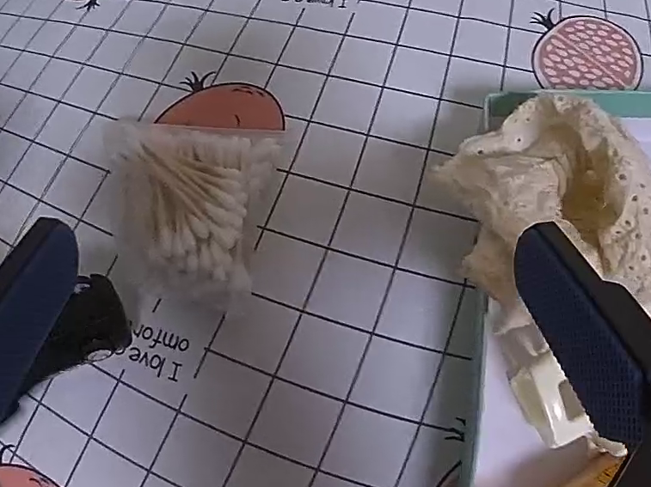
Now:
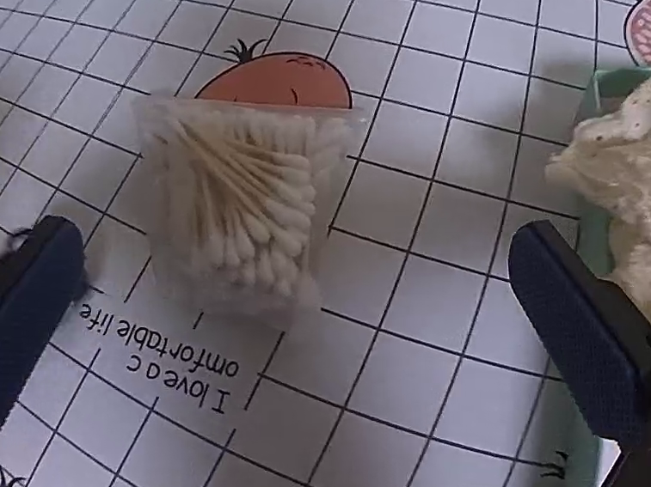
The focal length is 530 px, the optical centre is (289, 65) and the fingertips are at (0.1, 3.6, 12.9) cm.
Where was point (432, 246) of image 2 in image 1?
[348, 243]
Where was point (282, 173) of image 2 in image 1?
[220, 183]
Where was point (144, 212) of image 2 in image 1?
[111, 218]
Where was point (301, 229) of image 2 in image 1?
[234, 227]
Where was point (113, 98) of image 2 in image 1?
[87, 123]
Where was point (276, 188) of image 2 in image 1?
[215, 195]
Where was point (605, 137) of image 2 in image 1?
[486, 151]
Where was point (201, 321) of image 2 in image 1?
[159, 306]
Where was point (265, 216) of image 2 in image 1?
[205, 217]
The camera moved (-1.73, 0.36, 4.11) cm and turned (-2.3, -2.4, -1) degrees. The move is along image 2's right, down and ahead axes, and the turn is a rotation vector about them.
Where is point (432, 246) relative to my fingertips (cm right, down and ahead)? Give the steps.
In image 1: (348, 243)
Lens distortion: too large to triangulate
Depth by eye ≈ 17.2 cm
Right of the camera ≈ 5.0 cm
Down from the camera ≈ 6.3 cm
From the fingertips = (right, down, depth) - fingertips = (5.0, 6.3, 17.2) - (0.1, 3.6, 12.9) = (4.9, 2.7, 4.3) cm
Would the fingertips close on that exact spot? no
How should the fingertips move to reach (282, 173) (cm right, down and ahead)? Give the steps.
In image 1: (220, 183)
Lens distortion: small
Without the rotation = (220, 183) rotated by (2.3, 2.4, 1) degrees = (241, 159)
Disparity in x = 241 - 282 = -41 px
Pixels from centre = 241 - 289 = -48 px
Depth = (focal length × move right - pixels from centre × move ahead) / disparity = (530 × (-1.73) - (-48) × 4.11) / (-41) = (-916.9 - (-197.28)) / (-41) = -719.62 / (-41) = 17.6 cm
Right of the camera = (x - centre x) × depth / focal length = (282 - 289) × 17.6 / 530 = -0.2 cm
Down from the camera = (y - centre y) × depth / focal length = (173 - 65) × 17.6 / 530 = 3.6 cm
From the fingertips = (right, down, depth) - fingertips = (-0.2, 3.6, 17.6) - (0.1, 3.6, 12.9) = (-0.3, 0.0, 4.7) cm
Would the fingertips close on that exact spot? no
